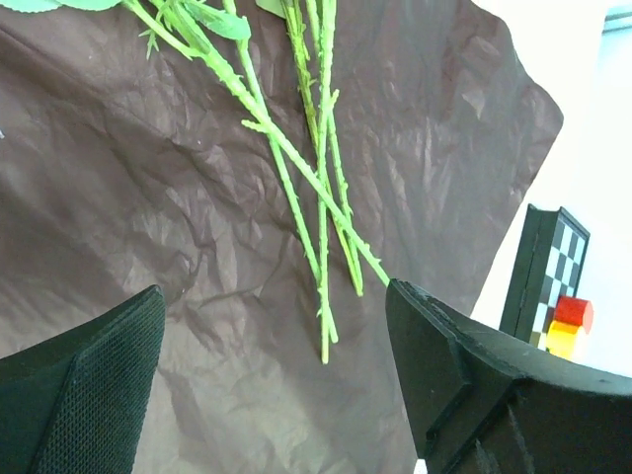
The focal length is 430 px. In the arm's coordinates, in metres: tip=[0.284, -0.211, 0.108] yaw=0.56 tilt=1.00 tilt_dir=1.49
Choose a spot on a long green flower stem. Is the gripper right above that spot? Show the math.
Long green flower stem: at (330, 330)
Where the gripper would land: (163, 258)
Error right in the image ≈ 0.129 m
Error up in the image ≈ -0.068 m
Image right, in the arm's axes = (cos(yaw), sin(yaw)) = (cos(0.56), sin(0.56)) = (0.847, 0.531)
Image up, in the arm's axes = (-sin(yaw), cos(yaw)) = (-0.531, 0.847)
Move = error right * image right + error up * image up = 0.129 * (0.847, 0.531) + (-0.068) * (-0.531, 0.847) = (0.145, 0.011) m
Target = tip + move = (0.284, -0.211) + (0.145, 0.011) = (0.429, -0.200) m
Distance to move = sqrt(0.145^2 + 0.011^2) = 0.145 m
Lined up (within 0.02 m)? 0.145 >= 0.02, so no
